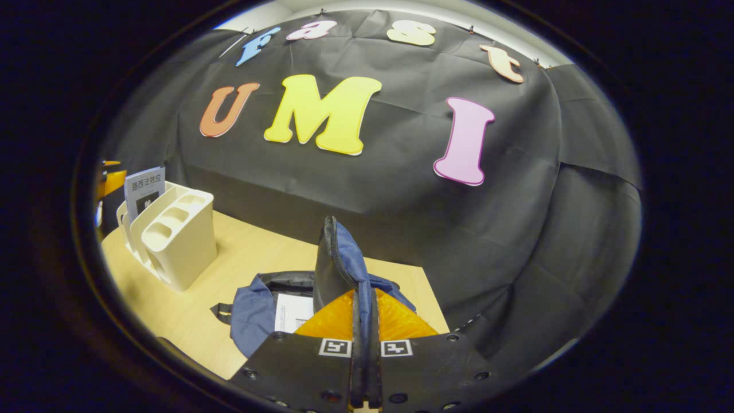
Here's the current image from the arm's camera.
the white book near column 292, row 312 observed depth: 12.5in
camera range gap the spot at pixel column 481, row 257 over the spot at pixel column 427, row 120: 4.8in
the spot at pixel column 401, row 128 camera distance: 19.2in
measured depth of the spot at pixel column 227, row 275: 14.6in
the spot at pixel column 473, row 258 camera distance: 23.4in
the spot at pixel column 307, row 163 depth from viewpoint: 22.1in
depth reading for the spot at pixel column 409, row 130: 19.1in
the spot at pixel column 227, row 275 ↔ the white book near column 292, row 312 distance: 8.6in
